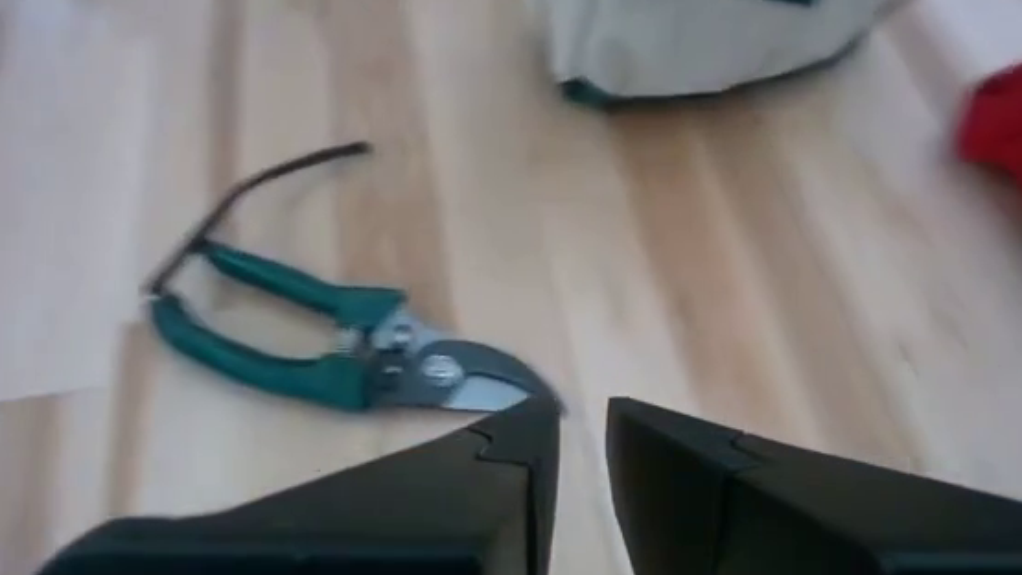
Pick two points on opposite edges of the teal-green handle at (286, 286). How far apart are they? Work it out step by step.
Physical size ≈ 7.3 cm
Edges: (216, 268), (389, 313)
Apparent size = √((389 − 216)² + (313 − 268)²) = 179 px
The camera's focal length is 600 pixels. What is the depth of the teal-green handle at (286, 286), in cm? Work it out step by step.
Distance = focal length × physical size ÷ apparent size = 600 × 7.3 ÷ 179 = 24.5 cm
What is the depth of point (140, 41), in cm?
31.0
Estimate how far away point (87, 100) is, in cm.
29.1
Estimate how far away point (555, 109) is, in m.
0.300
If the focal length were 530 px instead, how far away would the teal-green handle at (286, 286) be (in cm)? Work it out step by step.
Distance = focal length × physical size ÷ apparent size = 530 × 7.3 ÷ 179 = 21.6 cm
